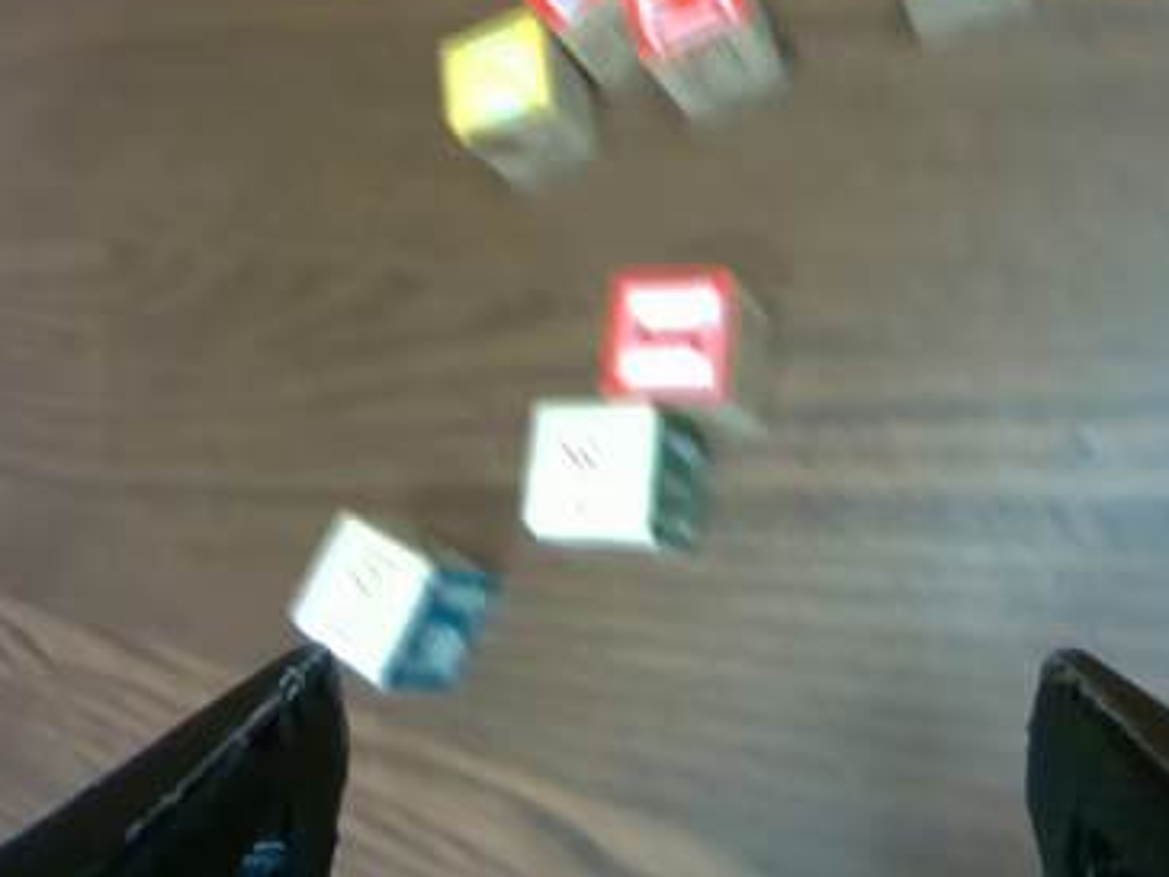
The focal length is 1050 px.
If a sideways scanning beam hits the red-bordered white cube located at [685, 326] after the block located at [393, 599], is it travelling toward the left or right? Right
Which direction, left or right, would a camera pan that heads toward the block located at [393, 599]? Left
